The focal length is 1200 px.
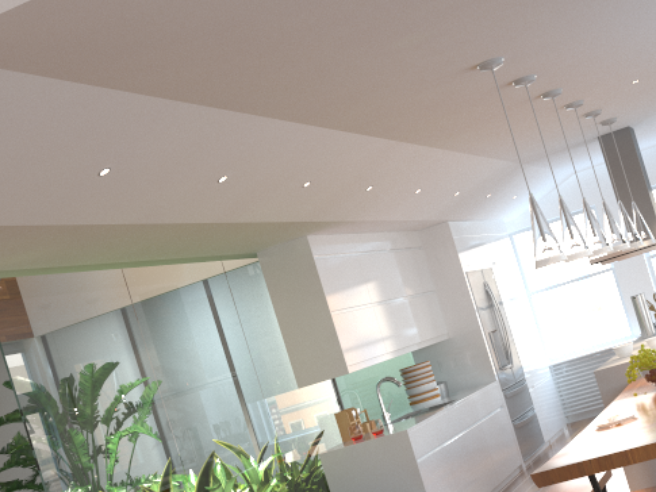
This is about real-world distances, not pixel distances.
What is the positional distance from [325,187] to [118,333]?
146cm

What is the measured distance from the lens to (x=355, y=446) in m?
8.12

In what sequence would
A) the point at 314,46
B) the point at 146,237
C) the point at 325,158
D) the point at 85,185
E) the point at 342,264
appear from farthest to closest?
the point at 342,264, the point at 325,158, the point at 146,237, the point at 85,185, the point at 314,46

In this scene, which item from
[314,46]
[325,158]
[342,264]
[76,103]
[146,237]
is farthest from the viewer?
[342,264]

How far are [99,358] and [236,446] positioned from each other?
4.30ft

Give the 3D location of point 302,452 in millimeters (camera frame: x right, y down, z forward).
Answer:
(-174, 1386, 8027)

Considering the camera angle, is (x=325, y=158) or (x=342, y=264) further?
(x=342, y=264)

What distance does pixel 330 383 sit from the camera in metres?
8.82

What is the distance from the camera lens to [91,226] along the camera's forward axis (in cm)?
532

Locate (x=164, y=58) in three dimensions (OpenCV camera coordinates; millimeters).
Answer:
(-535, -614, 4092)

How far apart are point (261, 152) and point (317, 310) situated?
2560 millimetres

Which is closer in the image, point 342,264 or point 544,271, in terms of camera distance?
point 342,264

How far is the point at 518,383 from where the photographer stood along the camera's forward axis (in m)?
10.8

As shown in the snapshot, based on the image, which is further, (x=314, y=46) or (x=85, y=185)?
(x=85, y=185)

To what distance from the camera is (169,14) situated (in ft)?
12.0

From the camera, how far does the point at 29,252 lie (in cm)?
551

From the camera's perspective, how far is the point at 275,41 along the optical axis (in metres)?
4.27

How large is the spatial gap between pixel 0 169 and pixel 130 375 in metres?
2.39

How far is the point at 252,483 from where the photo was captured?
728 centimetres

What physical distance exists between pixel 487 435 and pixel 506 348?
4.46ft

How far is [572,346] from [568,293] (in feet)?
1.88

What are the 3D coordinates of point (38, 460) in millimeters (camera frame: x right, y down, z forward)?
(-1326, 987, 5576)

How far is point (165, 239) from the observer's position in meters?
6.41
